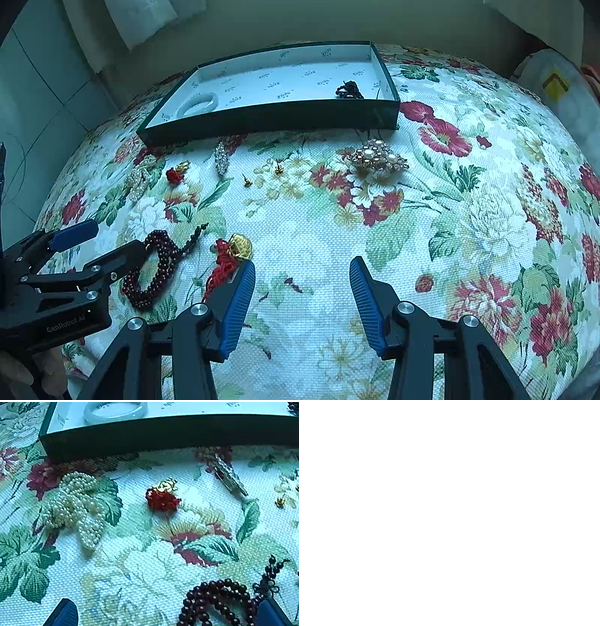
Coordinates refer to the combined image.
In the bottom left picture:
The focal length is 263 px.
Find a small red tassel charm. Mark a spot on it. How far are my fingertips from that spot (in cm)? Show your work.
Where the fingertips would meet: at (167, 602), depth ≈ 13.1 cm
Small red tassel charm: at (164, 497), depth ≈ 18.5 cm
Ahead = object depth - fingertip depth = 18.5 - 13.1 = 5.4 cm
Right of the fingertips ≈ -0.2 cm
Down from the fingertips ≈ -6.0 cm
Distance = √(ahead² + right² + down²) = √(5.4² + (-0.2)² + (-6.0)²) = 8.1 cm
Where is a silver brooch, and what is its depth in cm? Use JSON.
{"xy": [230, 478], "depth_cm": 19.7}
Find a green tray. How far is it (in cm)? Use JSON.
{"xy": [198, 432], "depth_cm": 21.3}
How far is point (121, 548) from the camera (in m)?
0.174
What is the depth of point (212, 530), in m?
0.181
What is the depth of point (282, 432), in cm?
22.0
